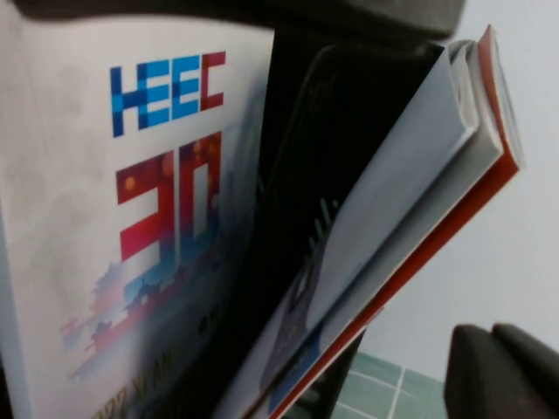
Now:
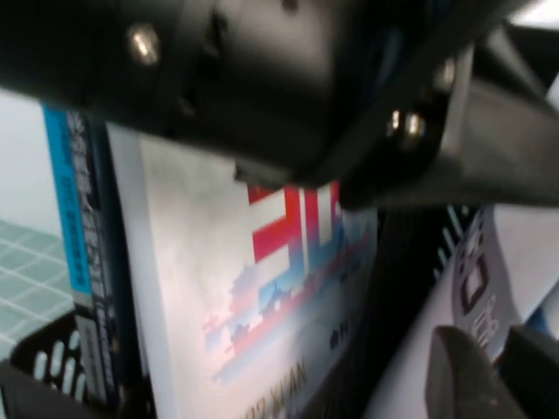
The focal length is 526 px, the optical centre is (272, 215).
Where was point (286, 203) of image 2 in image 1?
[159, 200]
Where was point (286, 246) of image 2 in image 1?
[157, 242]
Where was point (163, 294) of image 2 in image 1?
[16, 301]
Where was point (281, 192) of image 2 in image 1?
[155, 190]
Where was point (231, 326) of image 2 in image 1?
[93, 325]
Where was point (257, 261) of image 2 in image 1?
[124, 259]
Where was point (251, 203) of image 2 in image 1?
[119, 203]
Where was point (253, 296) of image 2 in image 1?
[118, 293]
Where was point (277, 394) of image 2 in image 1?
[139, 384]
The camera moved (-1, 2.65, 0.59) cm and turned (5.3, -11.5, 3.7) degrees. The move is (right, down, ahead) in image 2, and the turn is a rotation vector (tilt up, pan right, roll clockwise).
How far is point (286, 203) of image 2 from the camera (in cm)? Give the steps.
In image 1: (159, 200)
Lens distortion: small
Corrected for the turn = (159, 200) rotated by (-5.3, 11.5, -3.7) degrees = (267, 252)
Shift in y = 252 − 203 = 49 px
Pixels from centre = 252 − 215 = 37 px
Depth = (focal length × move down − pixels from centre × move ahead) / shift = (526 × 2.65 − 37 × 0.59) / 49 = (1393.9 − 21.83) / 49 = 1372.07 / 49 = 28.0 cm
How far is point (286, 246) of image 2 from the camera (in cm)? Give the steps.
In image 1: (157, 242)
Lens distortion: small
Corrected for the turn = (157, 242) rotated by (-5.3, 11.5, -3.7) degrees = (267, 294)
Shift in y = 294 − 246 = 48 px
Pixels from centre = 294 − 215 = 79 px
Depth = (focal length × move down − pixels from centre × move ahead) / shift = (526 × 2.65 − 79 × 0.59) / 48 = (1393.9 − 46.61) / 48 = 1347.29 / 48 = 28.1 cm
